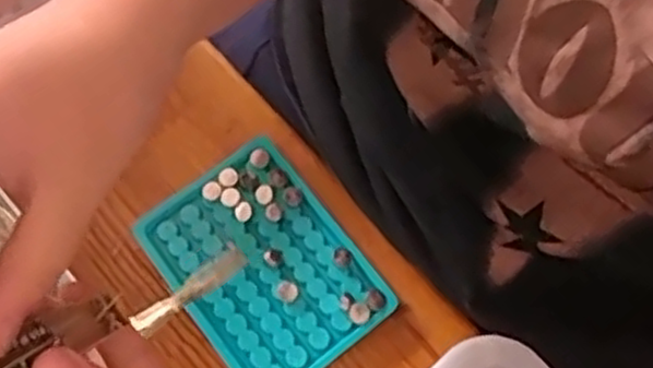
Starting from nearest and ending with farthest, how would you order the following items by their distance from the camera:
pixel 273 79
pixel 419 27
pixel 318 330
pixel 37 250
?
pixel 37 250 < pixel 419 27 < pixel 318 330 < pixel 273 79

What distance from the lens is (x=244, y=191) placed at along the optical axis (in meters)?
0.464

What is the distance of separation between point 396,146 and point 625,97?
6.22 inches

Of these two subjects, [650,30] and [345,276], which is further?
[345,276]

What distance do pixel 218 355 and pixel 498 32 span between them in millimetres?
242

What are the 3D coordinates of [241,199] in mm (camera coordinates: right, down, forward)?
(-49, 9, 457)

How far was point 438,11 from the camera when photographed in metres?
0.325

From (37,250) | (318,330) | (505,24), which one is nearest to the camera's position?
(37,250)

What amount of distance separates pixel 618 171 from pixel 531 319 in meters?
0.122

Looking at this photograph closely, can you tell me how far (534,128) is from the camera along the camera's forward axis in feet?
1.040

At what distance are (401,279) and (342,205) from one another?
0.057 meters

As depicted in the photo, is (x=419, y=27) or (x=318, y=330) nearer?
(x=419, y=27)

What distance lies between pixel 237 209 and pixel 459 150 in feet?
0.471

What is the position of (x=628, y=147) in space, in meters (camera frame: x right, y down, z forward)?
(0.108, -0.013, 0.275)

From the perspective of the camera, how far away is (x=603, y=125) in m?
0.277

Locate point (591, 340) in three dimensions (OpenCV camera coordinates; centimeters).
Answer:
(13.1, 7.7, 38.3)

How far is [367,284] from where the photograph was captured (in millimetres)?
444

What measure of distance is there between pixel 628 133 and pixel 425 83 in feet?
0.433

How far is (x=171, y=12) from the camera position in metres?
0.278

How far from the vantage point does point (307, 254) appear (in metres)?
0.453

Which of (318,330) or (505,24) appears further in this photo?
(318,330)

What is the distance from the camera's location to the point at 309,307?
442 millimetres
